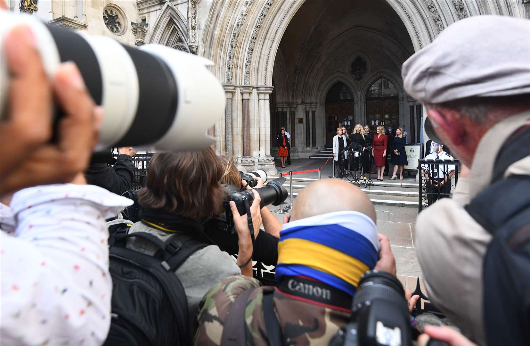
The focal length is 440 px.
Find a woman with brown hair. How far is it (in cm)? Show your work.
Location: (184, 211)
Endpoints: (167, 153), (216, 282)
Size in pixels = √((216 - 167)² + (282 - 153)²) = 138 px
Real size ≈ 36.3 cm
Depth = focal length × real size / size in pixels = 440 × 36.3 / 138 = 115.7 cm
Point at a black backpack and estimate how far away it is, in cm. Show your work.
Location: (149, 291)
Endpoints: (149, 234), (149, 344)
Size in pixels = 344 - 234 = 110 px
Real size ≈ 24.5 cm
Depth = focal length × real size / size in pixels = 440 × 24.5 / 110 = 98.0 cm
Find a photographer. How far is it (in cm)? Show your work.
Location: (303, 273)
Endpoints: (195, 343), (374, 211)
Size in pixels = √((374 - 195)² + (343 - 211)²) = 222 px
Real size ≈ 41.3 cm
Depth = focal length × real size / size in pixels = 440 × 41.3 / 222 = 81.9 cm
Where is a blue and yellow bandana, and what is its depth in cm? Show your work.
Location: (328, 248)
Endpoints: (279, 254), (378, 244)
Size in pixels = √((378 - 279)² + (254 - 244)²) = 100 px
Real size ≈ 18.4 cm
Depth = focal length × real size / size in pixels = 440 × 18.4 / 100 = 81.0 cm
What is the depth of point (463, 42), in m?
0.71
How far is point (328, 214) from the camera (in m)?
0.81
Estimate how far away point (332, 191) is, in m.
0.86
